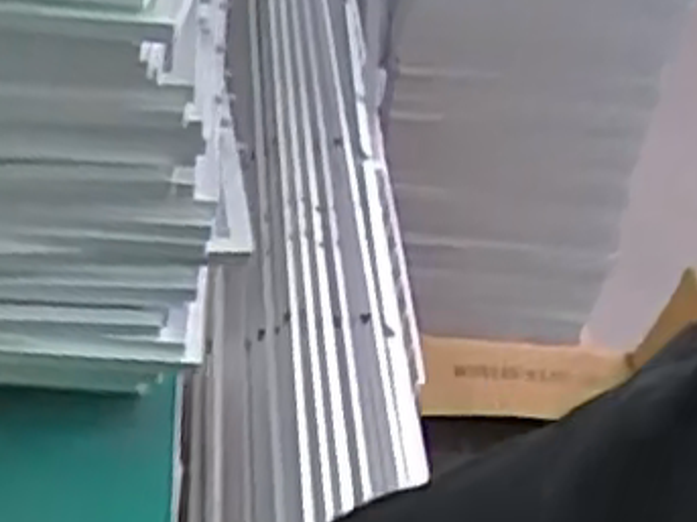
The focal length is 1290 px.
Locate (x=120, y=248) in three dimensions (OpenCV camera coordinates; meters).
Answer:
(-0.106, -0.006, 0.598)

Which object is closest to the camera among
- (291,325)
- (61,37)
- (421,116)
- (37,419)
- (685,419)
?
(685,419)

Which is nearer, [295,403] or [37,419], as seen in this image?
[37,419]

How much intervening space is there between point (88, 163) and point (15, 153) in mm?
33

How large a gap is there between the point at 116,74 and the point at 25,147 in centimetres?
5.9

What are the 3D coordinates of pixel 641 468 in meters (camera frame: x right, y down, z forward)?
(0.064, 0.046, 0.292)

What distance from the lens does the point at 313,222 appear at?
1.068 meters

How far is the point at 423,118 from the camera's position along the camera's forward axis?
1.613m

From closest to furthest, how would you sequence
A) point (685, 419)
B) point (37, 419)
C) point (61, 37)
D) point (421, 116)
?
1. point (685, 419)
2. point (61, 37)
3. point (37, 419)
4. point (421, 116)

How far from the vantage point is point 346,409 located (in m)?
1.041

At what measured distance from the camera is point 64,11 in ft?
1.613

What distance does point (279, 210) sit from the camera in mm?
1074

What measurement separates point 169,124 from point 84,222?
0.221 feet

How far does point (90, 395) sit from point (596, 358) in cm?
72.6

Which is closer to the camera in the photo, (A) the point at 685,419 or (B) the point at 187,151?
(A) the point at 685,419

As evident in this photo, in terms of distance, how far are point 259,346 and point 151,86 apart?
44.7 centimetres

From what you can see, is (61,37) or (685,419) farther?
(61,37)

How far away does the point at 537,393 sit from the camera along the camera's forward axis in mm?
1276

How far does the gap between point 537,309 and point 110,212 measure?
1.240 metres

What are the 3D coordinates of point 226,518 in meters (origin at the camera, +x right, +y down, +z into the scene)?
(-0.098, 0.210, 1.038)

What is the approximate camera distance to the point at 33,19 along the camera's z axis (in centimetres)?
49.2

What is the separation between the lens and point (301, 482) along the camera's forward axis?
1061 mm

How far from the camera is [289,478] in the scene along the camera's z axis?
1.054 m
